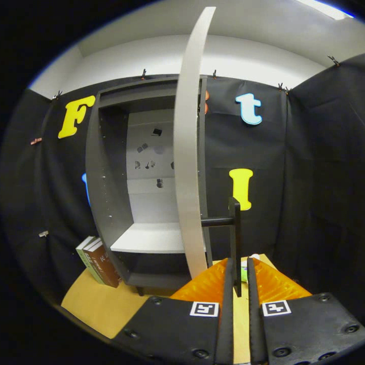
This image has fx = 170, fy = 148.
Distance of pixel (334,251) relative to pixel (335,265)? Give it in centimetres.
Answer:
10.8 cm.
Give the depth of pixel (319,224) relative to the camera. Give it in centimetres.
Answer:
75.3 cm.
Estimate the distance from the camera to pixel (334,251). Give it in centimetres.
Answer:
56.9 cm.
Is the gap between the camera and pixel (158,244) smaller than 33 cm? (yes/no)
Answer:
No.
